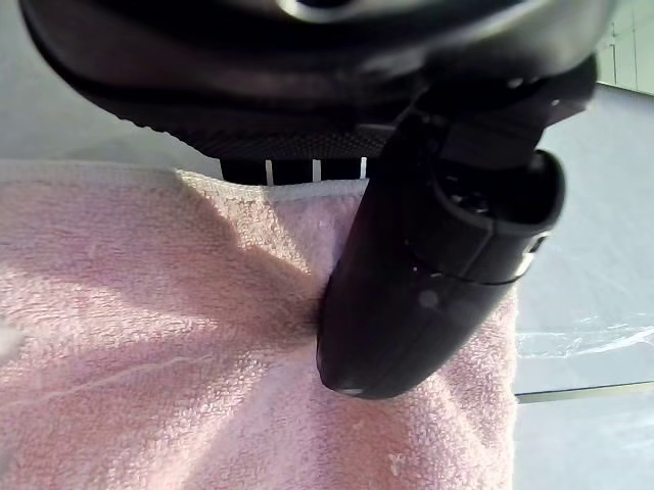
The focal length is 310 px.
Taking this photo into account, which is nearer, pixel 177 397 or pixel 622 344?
pixel 177 397

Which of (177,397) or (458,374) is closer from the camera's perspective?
(177,397)

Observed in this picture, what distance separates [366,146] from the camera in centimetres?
7.2

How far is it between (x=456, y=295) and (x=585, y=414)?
24.9 cm

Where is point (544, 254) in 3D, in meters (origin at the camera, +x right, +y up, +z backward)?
(0.142, 0.001, -0.218)

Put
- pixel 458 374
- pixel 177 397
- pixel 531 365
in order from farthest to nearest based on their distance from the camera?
1. pixel 531 365
2. pixel 458 374
3. pixel 177 397

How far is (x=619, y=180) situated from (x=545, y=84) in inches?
10.58

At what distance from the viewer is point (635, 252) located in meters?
0.238

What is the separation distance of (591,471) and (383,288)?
274mm

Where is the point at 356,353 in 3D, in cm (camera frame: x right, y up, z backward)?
(0.4, -2.3, -7.4)

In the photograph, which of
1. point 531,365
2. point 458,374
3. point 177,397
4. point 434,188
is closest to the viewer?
point 434,188

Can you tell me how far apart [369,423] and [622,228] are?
0.860 ft

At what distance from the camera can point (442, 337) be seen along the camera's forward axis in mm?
63

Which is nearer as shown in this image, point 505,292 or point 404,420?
point 505,292

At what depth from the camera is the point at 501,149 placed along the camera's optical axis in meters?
0.049

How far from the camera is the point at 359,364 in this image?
0.248ft

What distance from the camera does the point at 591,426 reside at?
0.220 metres

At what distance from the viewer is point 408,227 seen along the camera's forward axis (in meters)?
0.053

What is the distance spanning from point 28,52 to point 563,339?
346 millimetres

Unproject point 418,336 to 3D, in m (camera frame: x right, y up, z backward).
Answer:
(0.016, -0.017, -0.064)

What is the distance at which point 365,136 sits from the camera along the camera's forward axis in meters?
0.065

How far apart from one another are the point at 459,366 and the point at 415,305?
6.2 centimetres

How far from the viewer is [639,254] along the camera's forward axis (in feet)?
0.786
